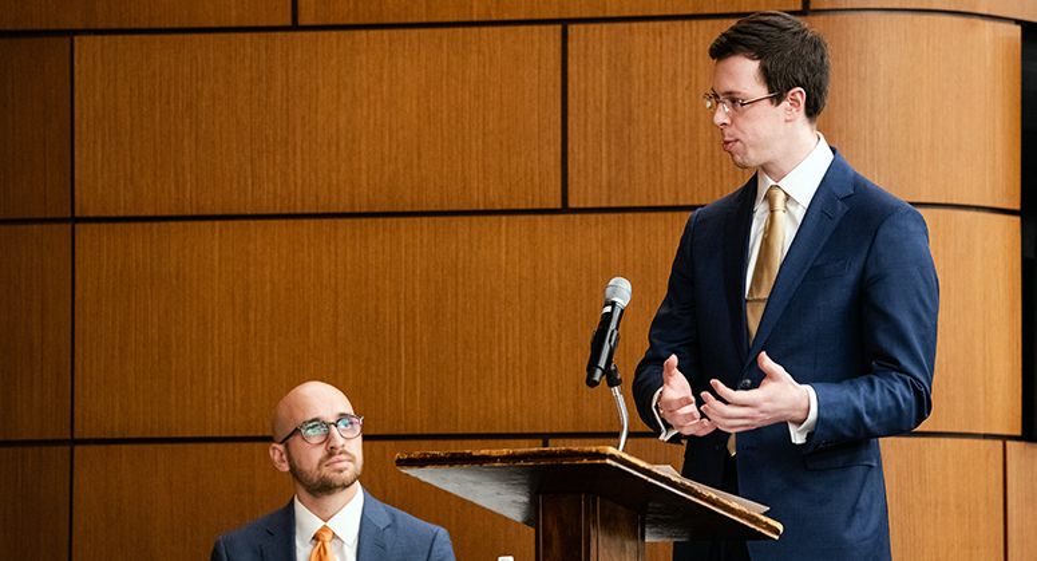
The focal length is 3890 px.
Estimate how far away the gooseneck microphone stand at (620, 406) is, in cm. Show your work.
Edges: (611, 363), (624, 449)
Physical size across the view ≈ 14.1 cm
Size in pixels = √((624 - 611)² + (449 - 363)²) = 87 px
Distance = focal length · physical size / size in pixels = 3890 · 14.1 / 87 = 630.4 cm
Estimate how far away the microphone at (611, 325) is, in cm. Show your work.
Edges: (621, 277), (608, 386)
Physical size across the view ≈ 18.0 cm
Size in pixels = √((621 - 608)² + (386 - 277)²) = 110 px
Distance = focal length · physical size / size in pixels = 3890 · 18.0 / 110 = 636.5 cm
